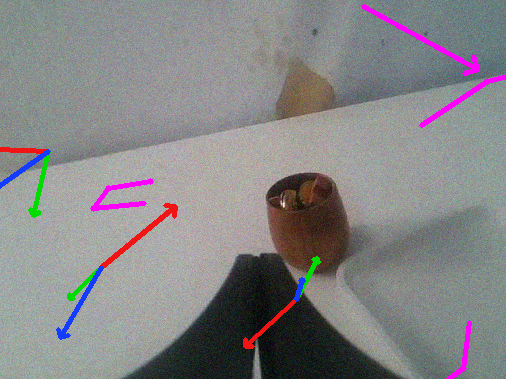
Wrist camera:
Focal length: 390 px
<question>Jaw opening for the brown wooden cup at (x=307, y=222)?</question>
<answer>That'd be about 2.8 in.</answer>
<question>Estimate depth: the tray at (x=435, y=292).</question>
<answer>Roughly 12.5 in.</answer>
